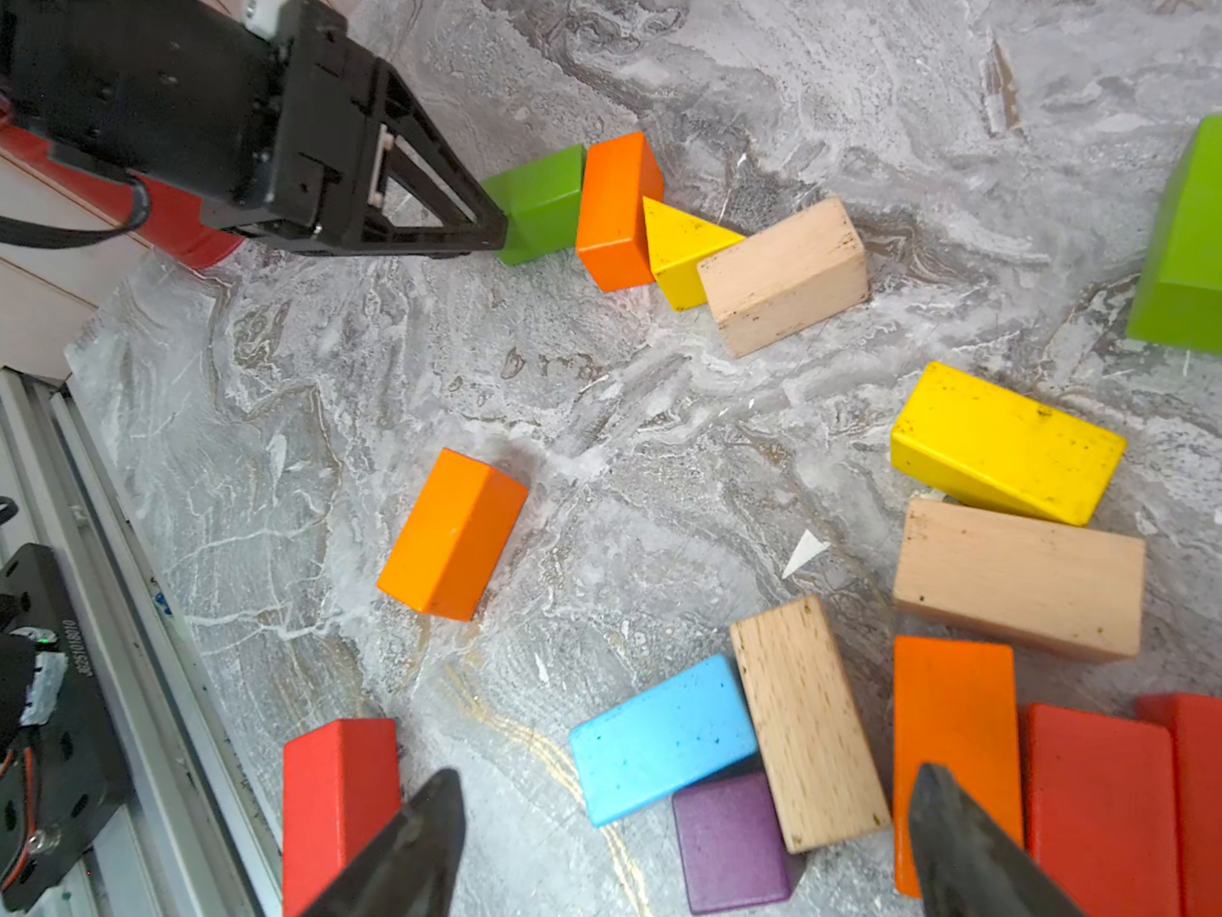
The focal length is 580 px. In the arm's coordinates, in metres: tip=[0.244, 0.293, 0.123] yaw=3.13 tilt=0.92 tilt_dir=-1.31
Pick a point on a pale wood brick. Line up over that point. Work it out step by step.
Pale wood brick: at (806, 724)
Going straight down, the gripper lands at: (786, 779)
Offset right in the image ≈ 0.006 m
Offset up in the image ≈ 0.013 m
Image right, in the arm's axes = (cos(yaw), sin(yaw)) = (cos(3.13), sin(3.13)) = (-1.000, 0.012)
Image up, in the arm's axes = (-sin(yaw), cos(yaw)) = (-0.012, -1.000)
Move = offset right × image right + offset up × image up = 0.006 × (-1.000, 0.012) + 0.013 × (-0.012, -1.000) = (-0.006, -0.013) m
Goal = tip + move = (0.244, 0.293) + (-0.006, -0.013) = (0.238, 0.280) m
Length of the move = √((-0.006)² + (-0.013)²) = 0.014 m
Lined up already (within 0.02 m)? 0.014 < 0.02, so yes
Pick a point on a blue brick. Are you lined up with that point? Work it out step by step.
Blue brick: at (664, 738)
Going straight down, the gripper lands at: (786, 779)
Offset right in the image ≈ -0.038 m
Offset up in the image ≈ 0.010 m
Image right, in the arm's axes = (cos(yaw), sin(yaw)) = (cos(3.13), sin(3.13)) = (-1.000, 0.012)
Image up, in the arm's axes = (-sin(yaw), cos(yaw)) = (-0.012, -1.000)
Move = offset right × image right + offset up × image up = -0.038 × (-1.000, 0.012) + 0.010 × (-0.012, -1.000) = (0.038, -0.010) m
Goal = tip + move = (0.244, 0.293) + (0.038, -0.010) = (0.282, 0.283) m
Length of the move = √(0.038² + (-0.010)²) = 0.039 m
Lined up (within 0.02 m)? 0.039 ≥ 0.02, so no
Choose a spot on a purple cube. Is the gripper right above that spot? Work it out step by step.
Purple cube: at (730, 844)
Going straight down, the gripper lands at: (786, 779)
Offset right in the image ≈ -0.018 m
Offset up in the image ≈ -0.016 m
Image right, in the arm's axes = (cos(yaw), sin(yaw)) = (cos(3.13), sin(3.13)) = (-1.000, 0.012)
Image up, in the arm's axes = (-sin(yaw), cos(yaw)) = (-0.012, -1.000)
Move = offset right × image right + offset up × image up = -0.018 × (-1.000, 0.012) + (-0.016) × (-0.012, -1.000) = (0.018, 0.016) m
Goal = tip + move = (0.244, 0.293) + (0.018, 0.016) = (0.262, 0.309) m
Length of the move = √(0.018² + 0.016²) = 0.024 m
Lined up (within 0.02 m)? 0.024 ≥ 0.02, so no
